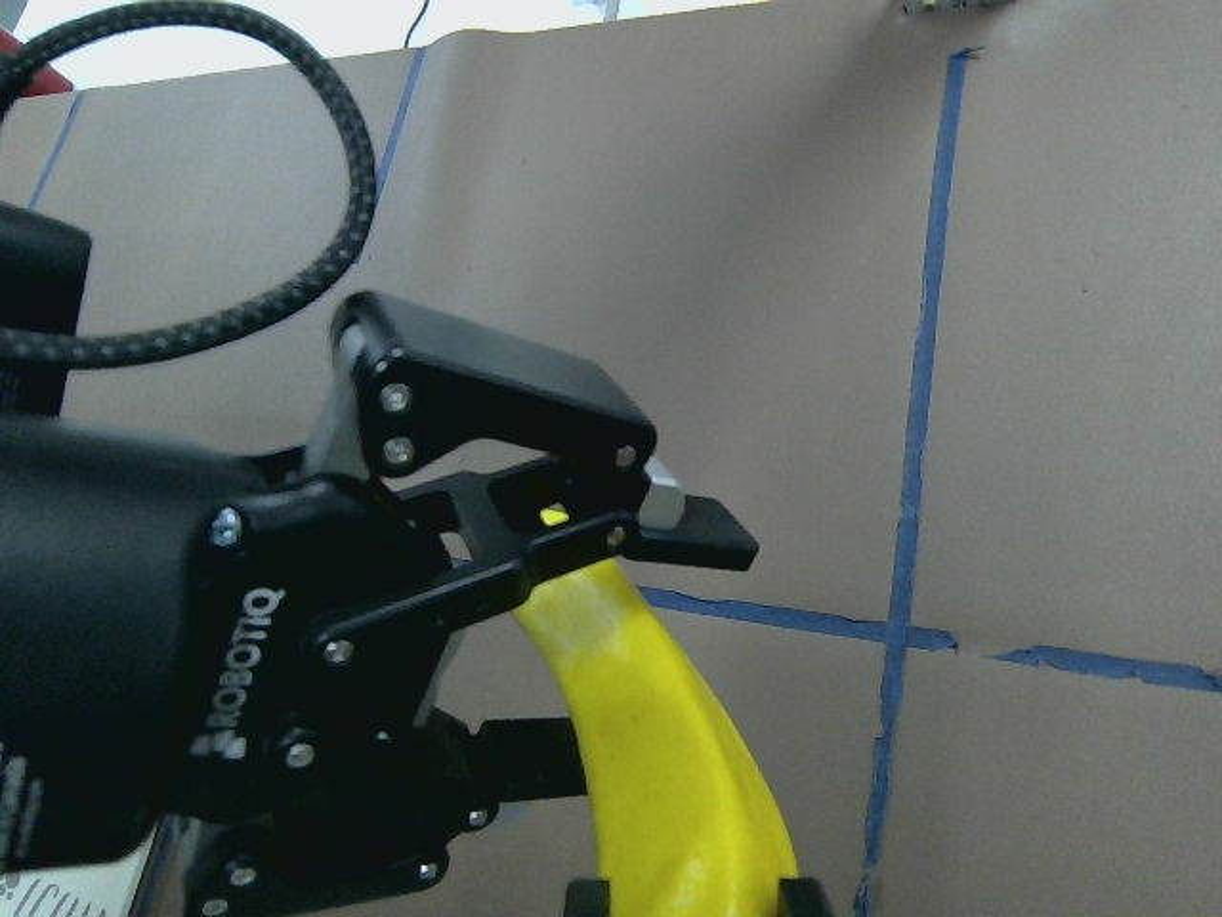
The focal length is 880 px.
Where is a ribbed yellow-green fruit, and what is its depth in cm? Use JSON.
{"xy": [694, 839], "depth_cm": 15.2}
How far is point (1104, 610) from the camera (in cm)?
39.3
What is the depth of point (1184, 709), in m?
0.370
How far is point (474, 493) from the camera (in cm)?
20.1
